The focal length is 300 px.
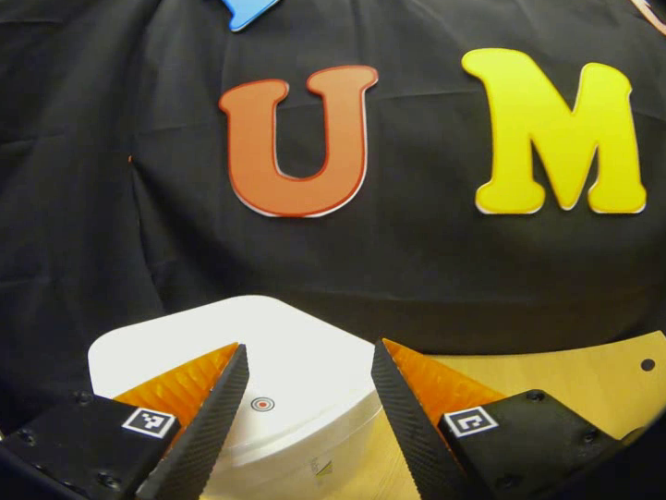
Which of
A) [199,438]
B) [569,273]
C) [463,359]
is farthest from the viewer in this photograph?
[463,359]

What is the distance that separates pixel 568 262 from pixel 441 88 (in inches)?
14.72

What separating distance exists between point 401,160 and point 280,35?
0.37 m

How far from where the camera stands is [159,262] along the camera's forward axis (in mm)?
620

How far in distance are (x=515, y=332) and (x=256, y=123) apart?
0.64m

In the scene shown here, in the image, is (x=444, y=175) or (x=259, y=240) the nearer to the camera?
(x=444, y=175)

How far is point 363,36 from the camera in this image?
0.38 m

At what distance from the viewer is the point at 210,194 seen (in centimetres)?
52.4

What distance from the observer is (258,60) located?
0.44 meters

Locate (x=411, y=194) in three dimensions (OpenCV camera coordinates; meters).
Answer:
(0.118, -0.092, 0.422)

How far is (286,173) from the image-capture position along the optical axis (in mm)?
469

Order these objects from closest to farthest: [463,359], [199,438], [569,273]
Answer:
1. [199,438]
2. [569,273]
3. [463,359]

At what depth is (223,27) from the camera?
43.2 centimetres

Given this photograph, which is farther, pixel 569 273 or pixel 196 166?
pixel 196 166

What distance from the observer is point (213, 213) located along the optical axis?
530mm

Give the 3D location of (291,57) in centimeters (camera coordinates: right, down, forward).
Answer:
(-7.1, -39.0, 42.1)

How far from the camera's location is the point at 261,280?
1.782ft

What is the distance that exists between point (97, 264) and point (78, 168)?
10.03 inches

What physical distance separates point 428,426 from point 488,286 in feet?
1.38

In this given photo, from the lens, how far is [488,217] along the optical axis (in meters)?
0.39

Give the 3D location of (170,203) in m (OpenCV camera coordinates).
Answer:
(-0.348, -0.107, 0.556)

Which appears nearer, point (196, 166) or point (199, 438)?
point (199, 438)

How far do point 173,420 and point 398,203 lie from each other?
0.42m
